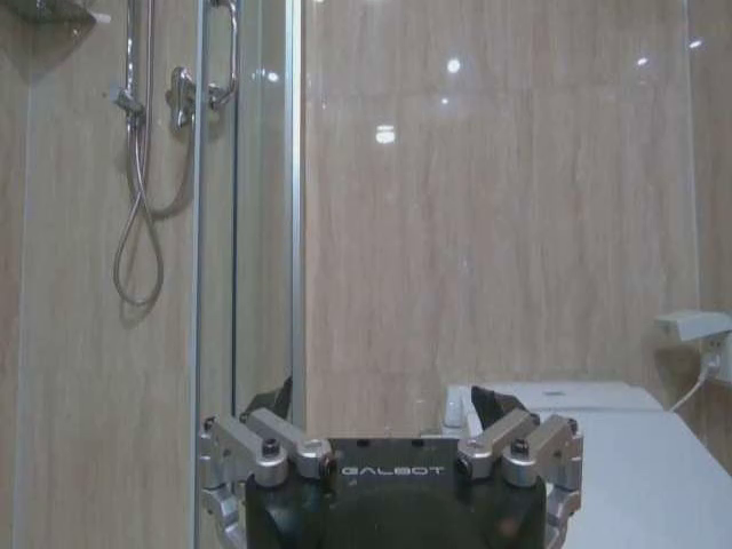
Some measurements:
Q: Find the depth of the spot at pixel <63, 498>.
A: Approximately 87.9 cm.
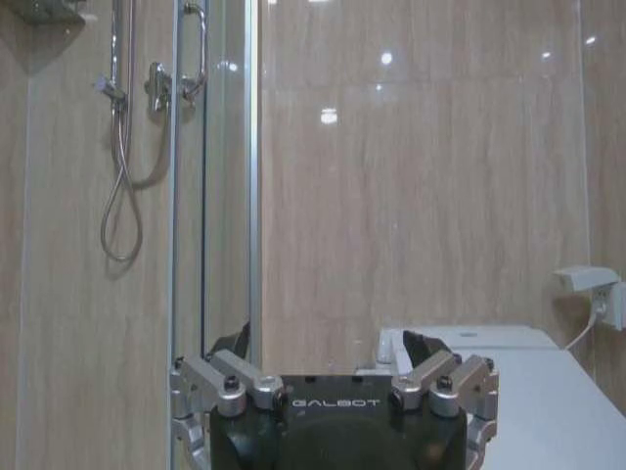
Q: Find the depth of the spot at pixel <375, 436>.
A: Approximately 10.0 cm.
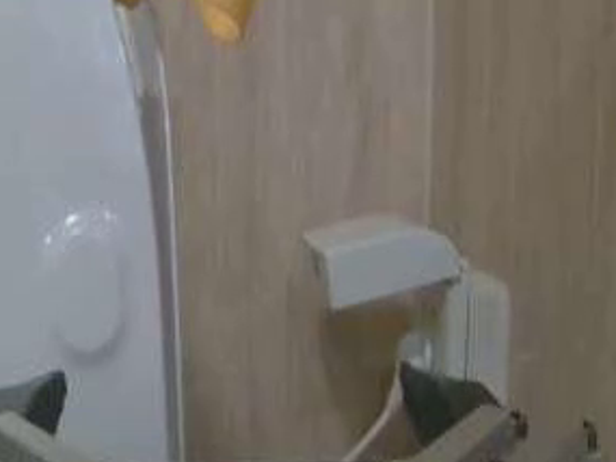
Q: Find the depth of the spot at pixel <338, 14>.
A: Approximately 56.9 cm.
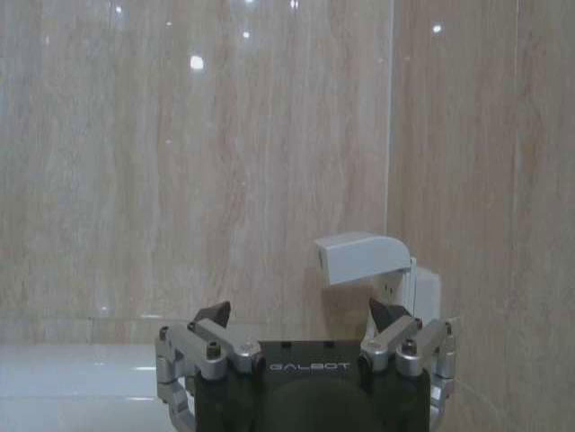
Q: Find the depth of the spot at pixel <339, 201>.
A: Approximately 49.5 cm.
